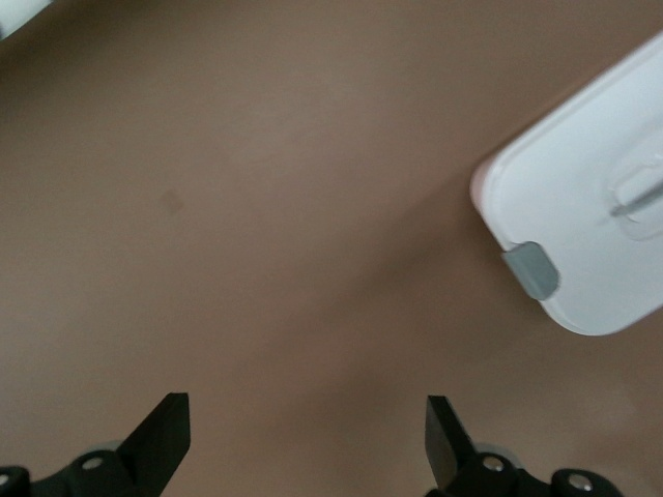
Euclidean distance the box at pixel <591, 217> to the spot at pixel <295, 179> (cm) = 34.8
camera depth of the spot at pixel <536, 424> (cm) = 63.2
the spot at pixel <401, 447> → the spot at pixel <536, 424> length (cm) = 21.7
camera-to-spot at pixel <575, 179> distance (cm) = 39.3
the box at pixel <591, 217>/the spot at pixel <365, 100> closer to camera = box at pixel <591, 217>
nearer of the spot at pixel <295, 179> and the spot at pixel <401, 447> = spot at pixel <295, 179>
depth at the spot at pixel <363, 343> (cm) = 59.9
